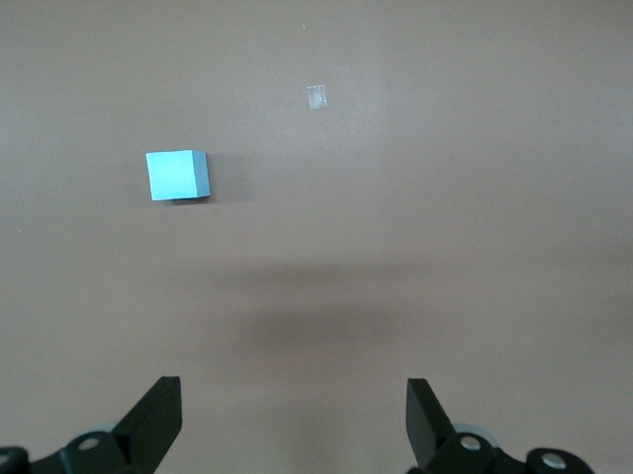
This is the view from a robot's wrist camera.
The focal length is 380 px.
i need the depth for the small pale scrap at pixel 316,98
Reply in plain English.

The small pale scrap at pixel 316,98 is at a depth of 20.6 inches.

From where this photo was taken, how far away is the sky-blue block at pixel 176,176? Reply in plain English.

The range from the camera to the sky-blue block at pixel 176,176 is 19.5 inches.

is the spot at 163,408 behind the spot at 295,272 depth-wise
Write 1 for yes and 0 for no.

0

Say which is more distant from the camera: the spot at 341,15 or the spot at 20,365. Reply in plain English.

Of the spot at 341,15 and the spot at 20,365, the camera is farther from the spot at 20,365.

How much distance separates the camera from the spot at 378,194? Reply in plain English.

The spot at 378,194 has a depth from the camera of 21.5 inches.

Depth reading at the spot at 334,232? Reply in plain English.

Measured from the camera, the spot at 334,232 is 21.9 inches away.

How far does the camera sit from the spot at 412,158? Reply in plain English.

Along the camera's viewing axis, the spot at 412,158 is 21.1 inches out.

